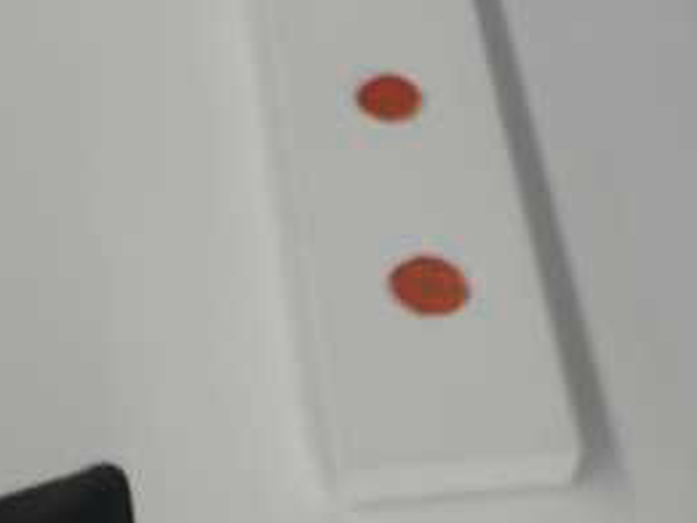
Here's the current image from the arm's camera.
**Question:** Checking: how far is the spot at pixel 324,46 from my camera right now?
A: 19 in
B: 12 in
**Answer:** A

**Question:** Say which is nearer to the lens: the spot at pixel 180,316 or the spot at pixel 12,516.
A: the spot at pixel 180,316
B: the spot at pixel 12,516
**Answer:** B

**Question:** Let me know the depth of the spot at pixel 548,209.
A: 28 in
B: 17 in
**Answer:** B

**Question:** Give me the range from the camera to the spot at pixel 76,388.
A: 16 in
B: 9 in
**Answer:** A

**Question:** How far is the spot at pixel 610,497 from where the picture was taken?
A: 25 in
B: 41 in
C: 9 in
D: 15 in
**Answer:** D

